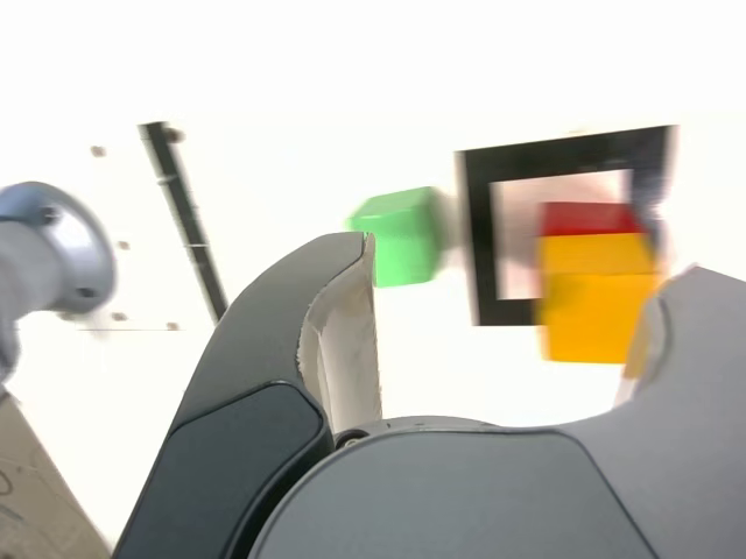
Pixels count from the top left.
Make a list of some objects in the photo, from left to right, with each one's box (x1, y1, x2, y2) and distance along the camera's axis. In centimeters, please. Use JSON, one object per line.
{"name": "black metal strip", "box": [140, 122, 227, 323], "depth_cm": 28.2}
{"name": "green cube", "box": [349, 187, 442, 288], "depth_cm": 22.0}
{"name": "black square frame", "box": [460, 126, 673, 326], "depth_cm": 21.4}
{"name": "yellow cube", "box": [539, 232, 657, 363], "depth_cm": 16.9}

